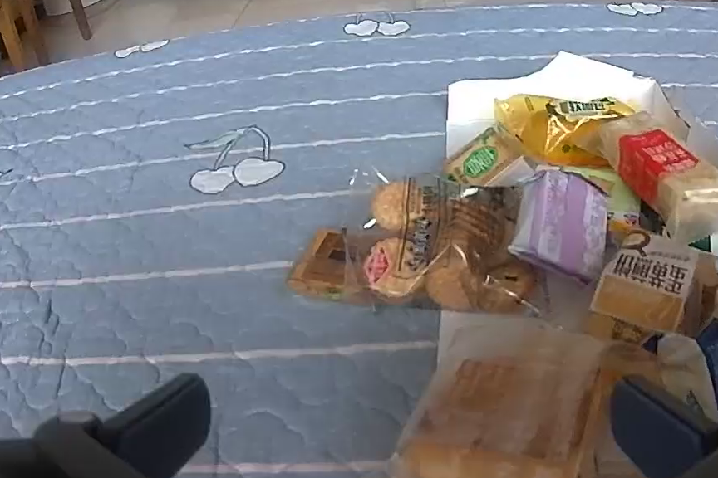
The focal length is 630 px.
In a horizontally flipped print of this photo, which half, right or left, should you tell a friend to check for the part of the yellow bag @ column 553, row 126? -> Left
In the picture, is moving to the red-labelled packet @ column 662, row 168 from the centre a move towards or away from the left edge? -> Away from
